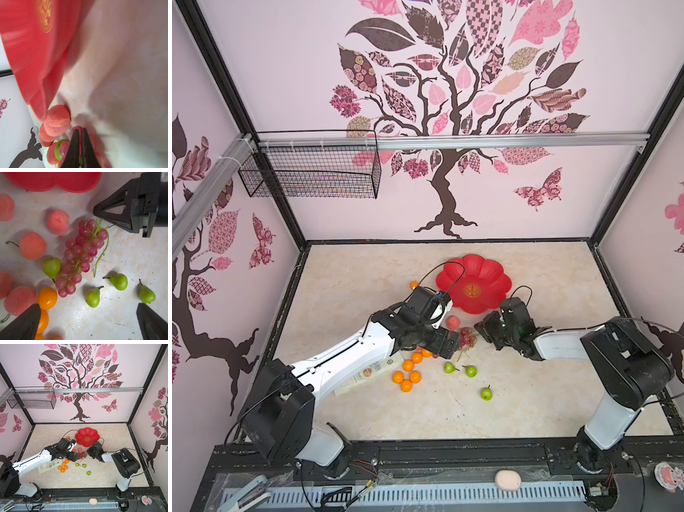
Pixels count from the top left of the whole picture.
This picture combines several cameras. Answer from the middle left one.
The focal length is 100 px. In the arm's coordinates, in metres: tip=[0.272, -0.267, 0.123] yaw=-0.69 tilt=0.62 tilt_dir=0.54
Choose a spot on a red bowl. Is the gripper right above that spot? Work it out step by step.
Red bowl: at (53, 176)
Spot straight below the gripper: (75, 289)
Gap right in the picture ≈ -0.043 m
Gap up in the picture ≈ 0.204 m
Picture right, in the arm's axes = (cos(yaw), sin(yaw)) = (cos(-0.69), sin(-0.69)) = (0.771, -0.637)
Picture up, in the arm's axes = (-sin(yaw), cos(yaw)) = (0.637, 0.771)
Move = gap right × picture right + gap up × picture up = -0.043 × (0.771, -0.637) + 0.204 × (0.637, 0.771) = (0.097, 0.185) m
Goal = tip + move = (0.272, -0.267) + (0.097, 0.185) = (0.369, -0.082) m
Distance to move = √(0.097² + 0.185²) = 0.209 m
Lined up (within 0.02 m)? 0.209 ≥ 0.02, so no
